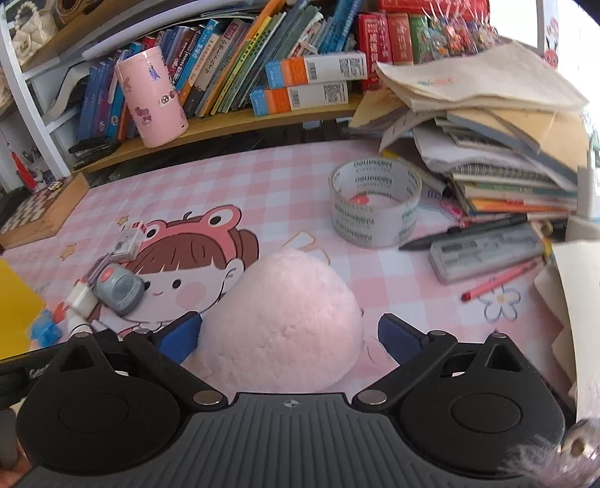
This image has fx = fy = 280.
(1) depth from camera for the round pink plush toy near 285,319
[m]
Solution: 0.095 metres
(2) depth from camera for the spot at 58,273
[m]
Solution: 0.294 metres
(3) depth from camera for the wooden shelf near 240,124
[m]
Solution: 0.389 metres
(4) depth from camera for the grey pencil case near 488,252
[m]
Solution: 0.189 metres
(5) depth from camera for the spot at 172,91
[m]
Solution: 0.365 metres
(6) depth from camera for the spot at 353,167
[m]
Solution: 0.252 metres
